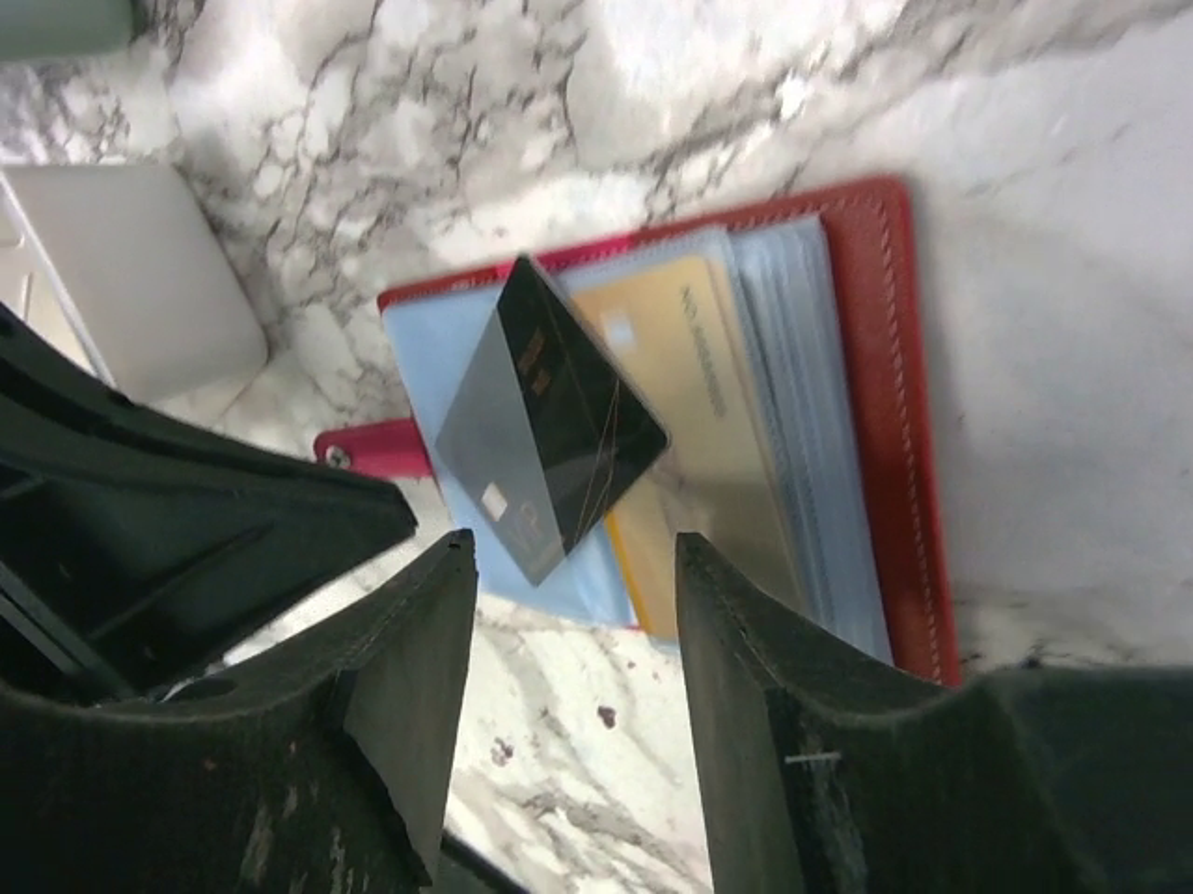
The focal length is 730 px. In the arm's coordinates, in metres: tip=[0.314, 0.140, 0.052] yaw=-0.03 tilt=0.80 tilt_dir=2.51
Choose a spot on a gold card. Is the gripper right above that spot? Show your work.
Gold card: pixel (664, 321)
Spot straight below the gripper: (639, 506)
Gap right in the picture: about 0.009 m
Gap up in the picture: about 0.044 m
Picture right, in the arm's axes = (cos(yaw), sin(yaw)) = (cos(-0.03), sin(-0.03)) = (1.000, -0.030)
Picture up, in the arm's axes = (-sin(yaw), cos(yaw)) = (0.030, 1.000)
Move = gap right * picture right + gap up * picture up = 0.009 * (1.000, -0.030) + 0.044 * (0.030, 1.000) = (0.010, 0.044) m
Target = tip + move = (0.314, 0.140) + (0.010, 0.044) = (0.324, 0.184) m
Length of the move = sqrt(0.010^2 + 0.044^2) = 0.045 m
Lined up (within 0.02 m)? 0.045 >= 0.02, so no
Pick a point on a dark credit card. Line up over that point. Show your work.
Dark credit card: pixel (548, 436)
Spot straight below the gripper: (639, 506)
Gap right in the picture: about -0.028 m
Gap up in the picture: about 0.008 m
Picture right, in the arm's axes = (cos(yaw), sin(yaw)) = (cos(-0.03), sin(-0.03)) = (1.000, -0.030)
Picture up, in the arm's axes = (-sin(yaw), cos(yaw)) = (0.030, 1.000)
Move = gap right * picture right + gap up * picture up = -0.028 * (1.000, -0.030) + 0.008 * (0.030, 1.000) = (-0.028, 0.009) m
Target = tip + move = (0.314, 0.140) + (-0.028, 0.009) = (0.286, 0.149) m
Length of the move = sqrt((-0.028)^2 + 0.009^2) = 0.029 m
Lined up to begin with (within 0.02 m)? 0.029 >= 0.02, so no
